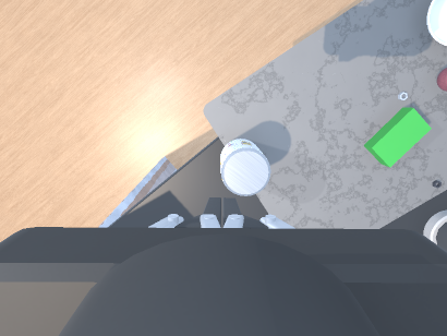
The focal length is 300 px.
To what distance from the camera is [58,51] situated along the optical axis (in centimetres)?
124.0

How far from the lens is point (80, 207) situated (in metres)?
1.39

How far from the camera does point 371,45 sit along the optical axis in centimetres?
50.5

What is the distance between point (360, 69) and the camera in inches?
20.19

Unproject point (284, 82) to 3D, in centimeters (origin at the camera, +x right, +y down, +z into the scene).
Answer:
(10.7, -14.9, 51.5)

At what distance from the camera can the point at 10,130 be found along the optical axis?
130.7 cm

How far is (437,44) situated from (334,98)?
0.20 metres

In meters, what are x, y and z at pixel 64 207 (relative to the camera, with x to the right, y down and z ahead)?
(-0.734, 0.180, 1.390)

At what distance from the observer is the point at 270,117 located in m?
0.53

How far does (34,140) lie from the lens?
1319 millimetres

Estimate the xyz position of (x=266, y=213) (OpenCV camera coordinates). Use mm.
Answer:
(83, 87, 571)

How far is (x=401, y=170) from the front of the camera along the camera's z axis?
0.56 m

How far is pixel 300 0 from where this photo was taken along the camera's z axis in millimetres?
1215

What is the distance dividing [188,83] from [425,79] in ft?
3.07
